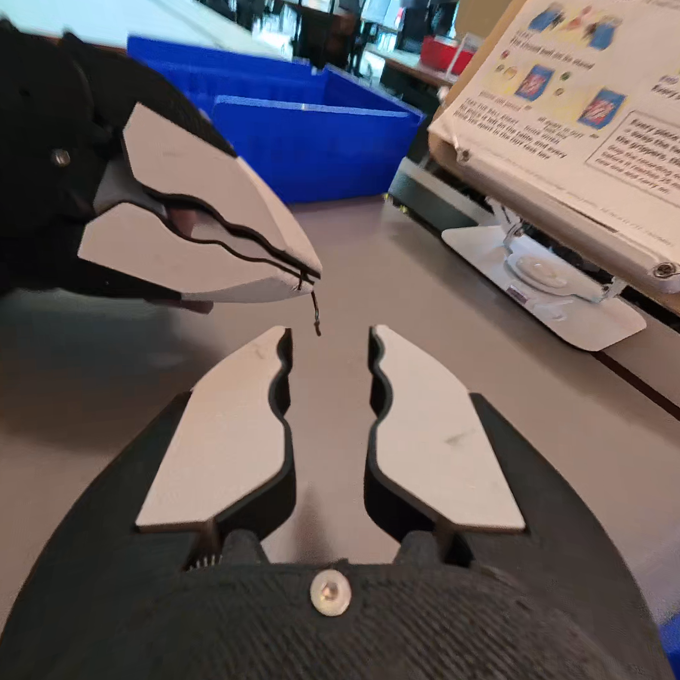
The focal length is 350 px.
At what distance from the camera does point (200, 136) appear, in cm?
13.6 cm
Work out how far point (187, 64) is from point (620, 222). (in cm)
49.5 cm
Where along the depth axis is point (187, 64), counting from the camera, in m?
0.429 m
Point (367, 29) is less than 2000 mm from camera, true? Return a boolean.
false
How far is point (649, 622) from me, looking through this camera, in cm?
5.0 cm
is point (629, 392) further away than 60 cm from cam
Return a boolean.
false
